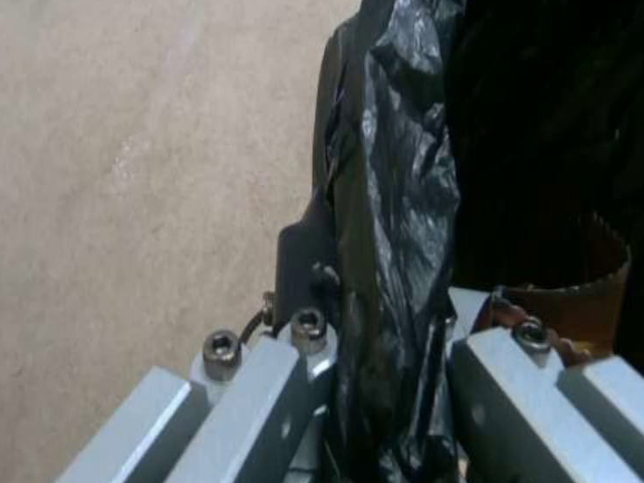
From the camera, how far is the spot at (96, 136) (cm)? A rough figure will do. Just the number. 67
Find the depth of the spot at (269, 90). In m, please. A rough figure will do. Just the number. 0.70
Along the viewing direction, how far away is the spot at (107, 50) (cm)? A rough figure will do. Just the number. 79
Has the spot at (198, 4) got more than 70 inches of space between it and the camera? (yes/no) No.
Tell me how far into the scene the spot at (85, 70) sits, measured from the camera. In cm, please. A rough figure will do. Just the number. 77
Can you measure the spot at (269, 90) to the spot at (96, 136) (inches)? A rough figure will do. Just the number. 11
